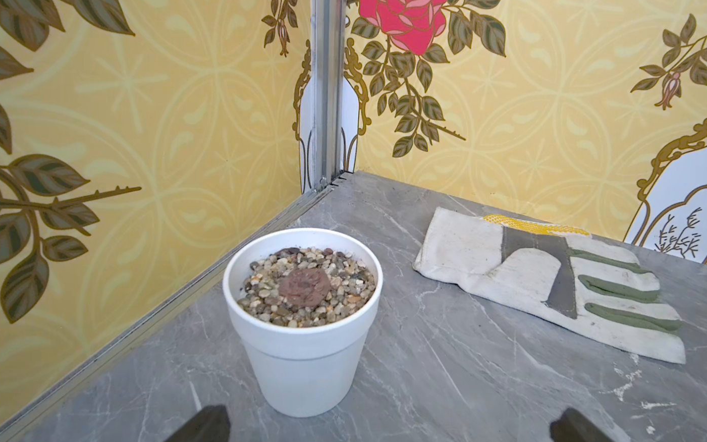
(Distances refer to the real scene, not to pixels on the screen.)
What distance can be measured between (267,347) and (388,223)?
284 millimetres

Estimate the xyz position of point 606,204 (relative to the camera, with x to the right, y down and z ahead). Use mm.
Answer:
(360, -22, 451)

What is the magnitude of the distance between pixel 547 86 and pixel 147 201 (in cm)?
47.6

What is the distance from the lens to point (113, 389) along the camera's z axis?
0.775 feet

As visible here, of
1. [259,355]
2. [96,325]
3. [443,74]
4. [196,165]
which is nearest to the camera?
[259,355]

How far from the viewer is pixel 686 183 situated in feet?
1.324

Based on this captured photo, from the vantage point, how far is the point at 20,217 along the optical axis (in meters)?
0.244

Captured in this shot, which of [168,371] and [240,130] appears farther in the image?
[240,130]

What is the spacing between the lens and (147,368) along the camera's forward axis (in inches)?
9.85

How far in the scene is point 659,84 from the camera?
1.248 ft

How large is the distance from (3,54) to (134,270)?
0.173 meters

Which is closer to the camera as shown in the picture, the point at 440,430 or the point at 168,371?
the point at 440,430

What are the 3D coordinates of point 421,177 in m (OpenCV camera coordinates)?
(0.114, -0.066, 0.550)

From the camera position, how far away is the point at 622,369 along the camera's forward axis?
26.0 centimetres

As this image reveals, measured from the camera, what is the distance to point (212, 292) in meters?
0.316

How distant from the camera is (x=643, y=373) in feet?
0.845

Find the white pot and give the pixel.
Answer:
[303,319]

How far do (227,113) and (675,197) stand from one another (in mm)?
569
